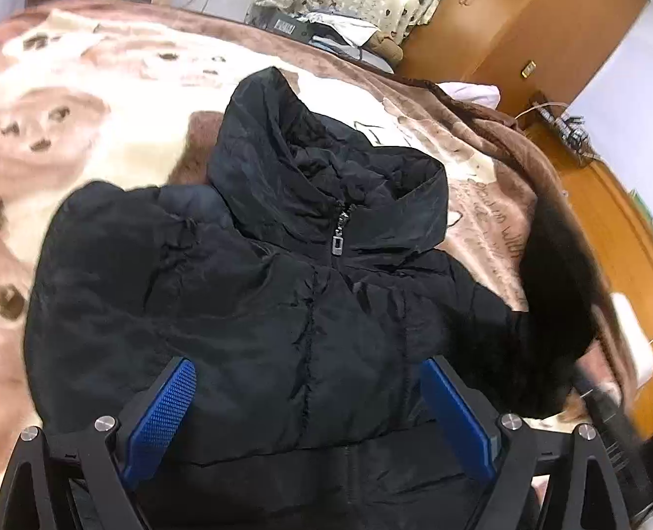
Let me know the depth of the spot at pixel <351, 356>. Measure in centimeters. 21.2
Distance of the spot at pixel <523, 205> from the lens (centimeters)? 60.7
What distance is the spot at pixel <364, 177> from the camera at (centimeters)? 34.4
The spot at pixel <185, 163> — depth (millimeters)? 308
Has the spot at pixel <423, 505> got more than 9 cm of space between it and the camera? yes
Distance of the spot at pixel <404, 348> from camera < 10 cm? no
